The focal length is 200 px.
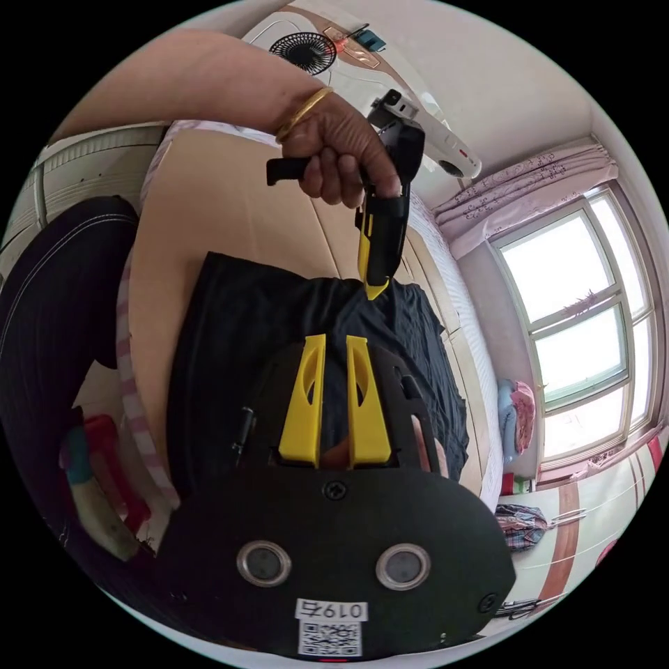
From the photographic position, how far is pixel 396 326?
0.38 meters

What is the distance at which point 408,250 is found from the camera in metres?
0.72

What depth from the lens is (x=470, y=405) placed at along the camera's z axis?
73.8 cm

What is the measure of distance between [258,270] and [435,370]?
1.625 ft

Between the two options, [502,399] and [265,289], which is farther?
[502,399]

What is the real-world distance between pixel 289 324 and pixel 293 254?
0.12m

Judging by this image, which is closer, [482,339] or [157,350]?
[157,350]

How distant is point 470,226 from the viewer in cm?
178.3

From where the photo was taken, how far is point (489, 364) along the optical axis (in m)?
1.75

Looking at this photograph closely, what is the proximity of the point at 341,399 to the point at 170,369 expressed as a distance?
0.661 feet

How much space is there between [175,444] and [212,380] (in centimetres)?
6.7

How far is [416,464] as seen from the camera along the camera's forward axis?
55 millimetres

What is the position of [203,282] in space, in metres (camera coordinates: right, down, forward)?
(-0.132, -0.060, 0.171)

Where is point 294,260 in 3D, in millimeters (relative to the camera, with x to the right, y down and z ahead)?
(-57, -121, 277)

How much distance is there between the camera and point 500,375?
202.0 centimetres

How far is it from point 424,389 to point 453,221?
8.214ft

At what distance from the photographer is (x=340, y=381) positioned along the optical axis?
0.856 feet

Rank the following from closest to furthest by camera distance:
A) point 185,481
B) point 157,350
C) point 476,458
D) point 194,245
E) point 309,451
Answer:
point 309,451, point 185,481, point 157,350, point 194,245, point 476,458

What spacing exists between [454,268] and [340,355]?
6.522ft

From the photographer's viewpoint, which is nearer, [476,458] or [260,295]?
[260,295]

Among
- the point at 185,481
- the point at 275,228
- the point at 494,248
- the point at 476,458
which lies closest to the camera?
the point at 185,481

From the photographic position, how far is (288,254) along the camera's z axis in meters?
0.27

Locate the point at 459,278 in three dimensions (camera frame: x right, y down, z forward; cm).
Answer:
(134.2, -66.1, 176.2)
